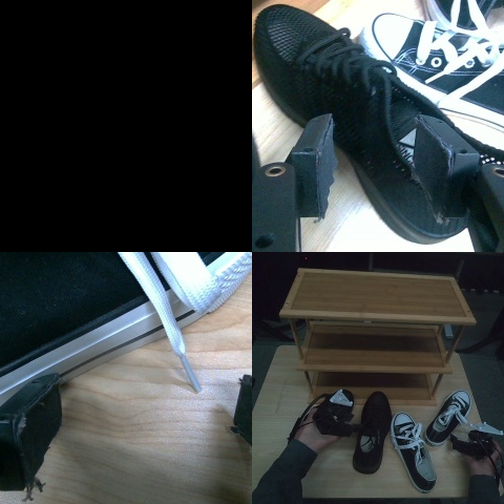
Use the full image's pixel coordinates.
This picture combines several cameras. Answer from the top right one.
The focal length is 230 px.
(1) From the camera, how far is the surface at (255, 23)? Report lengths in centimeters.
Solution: 20.9 centimeters
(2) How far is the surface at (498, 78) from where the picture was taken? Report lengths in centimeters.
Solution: 23.4 centimeters
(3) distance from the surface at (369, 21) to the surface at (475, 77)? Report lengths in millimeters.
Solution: 124 millimeters
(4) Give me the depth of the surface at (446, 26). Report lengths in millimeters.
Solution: 248 millimeters
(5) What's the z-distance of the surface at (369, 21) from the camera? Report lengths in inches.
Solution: 9.7 inches
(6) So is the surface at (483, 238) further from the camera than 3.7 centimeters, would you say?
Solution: yes
